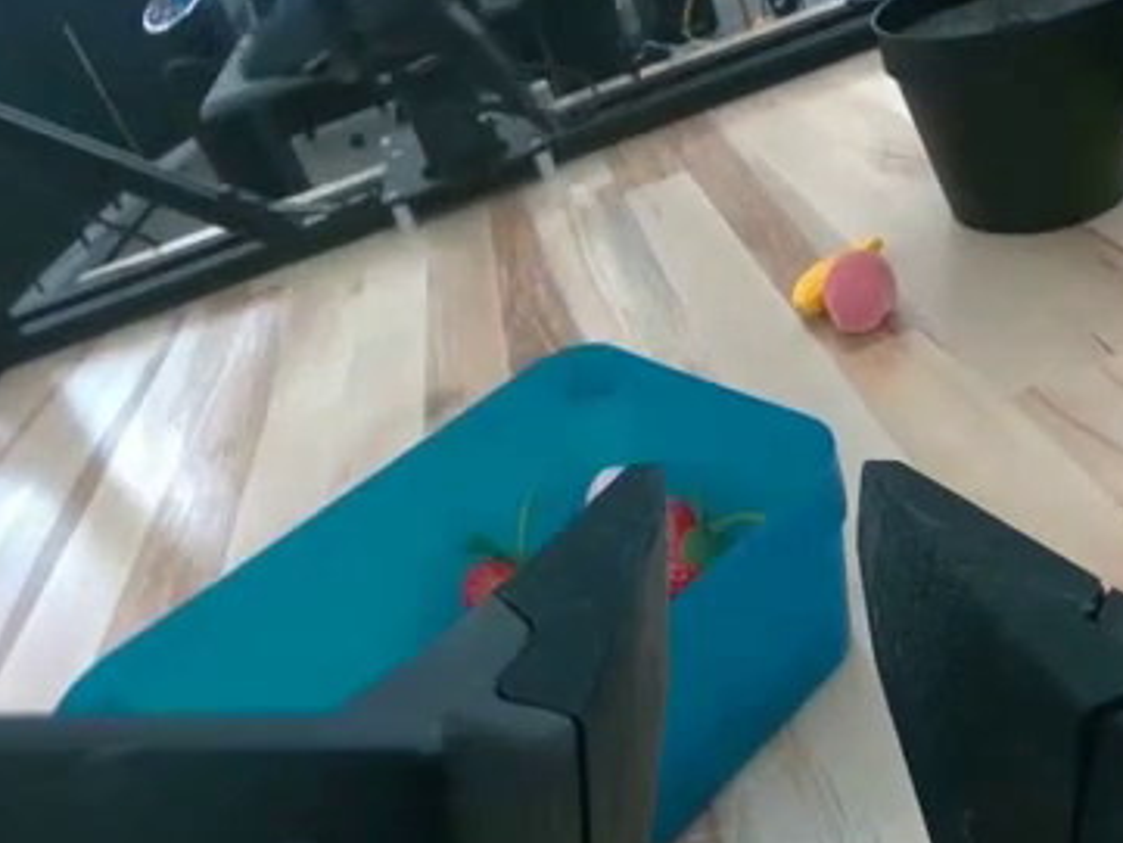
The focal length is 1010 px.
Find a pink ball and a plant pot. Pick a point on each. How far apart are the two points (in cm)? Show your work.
Pink ball: pixel (863, 290), depth ~ 41.8 cm
Plant pot: pixel (1021, 88), depth ~ 40.9 cm
Gap in the image plane ~ 10.3 cm
Depth gap = 41.8 - 40.9 = 0.9 cm
Total distance = sqrt(gap in the image plane**2 + depth gap**2) = sqrt(10.3**2 + 0.9**2) = 10.3 cm
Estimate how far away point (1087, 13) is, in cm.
38.9
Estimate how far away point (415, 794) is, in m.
0.035
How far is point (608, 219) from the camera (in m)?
0.620
